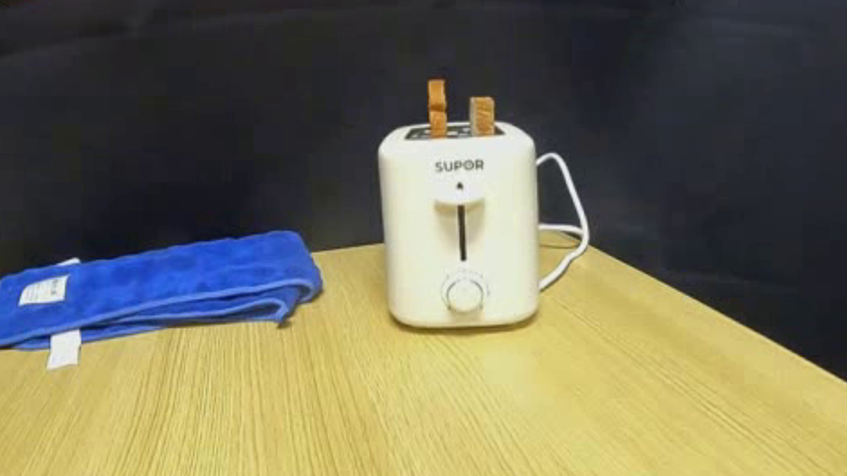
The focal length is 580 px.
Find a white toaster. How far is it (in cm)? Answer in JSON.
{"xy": [456, 179], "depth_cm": 43.1}
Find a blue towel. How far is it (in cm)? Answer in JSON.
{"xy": [240, 278], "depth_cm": 59.5}
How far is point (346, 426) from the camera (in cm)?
35.5
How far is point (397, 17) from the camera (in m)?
0.60
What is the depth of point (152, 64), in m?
0.60
